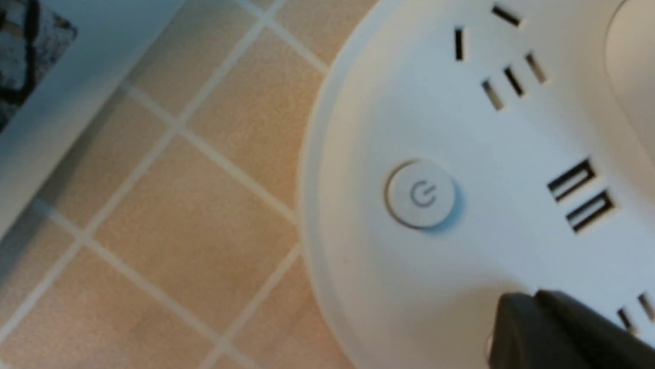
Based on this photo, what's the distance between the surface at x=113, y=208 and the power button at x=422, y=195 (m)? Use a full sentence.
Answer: Between the surface at x=113, y=208 and the power button at x=422, y=195, the distance is 0.079 m.
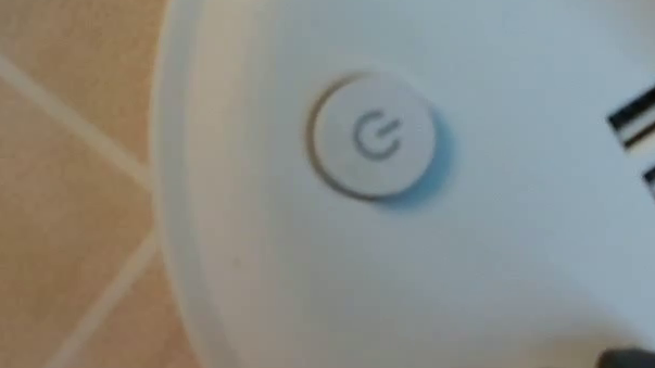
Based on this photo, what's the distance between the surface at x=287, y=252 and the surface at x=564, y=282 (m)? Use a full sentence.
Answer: Between the surface at x=287, y=252 and the surface at x=564, y=282, the distance is 0.033 m.
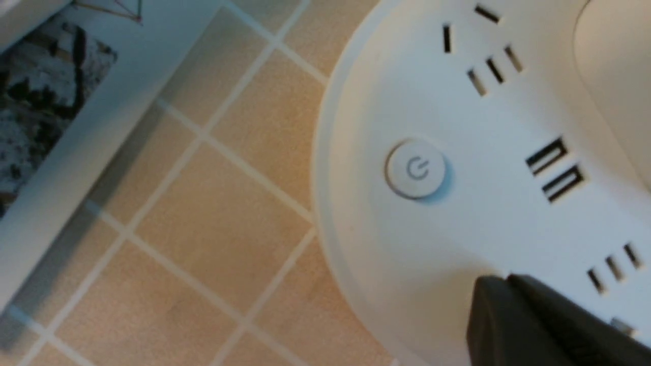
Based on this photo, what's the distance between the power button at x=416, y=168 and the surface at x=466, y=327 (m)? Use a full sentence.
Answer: Between the power button at x=416, y=168 and the surface at x=466, y=327, the distance is 0.042 m.
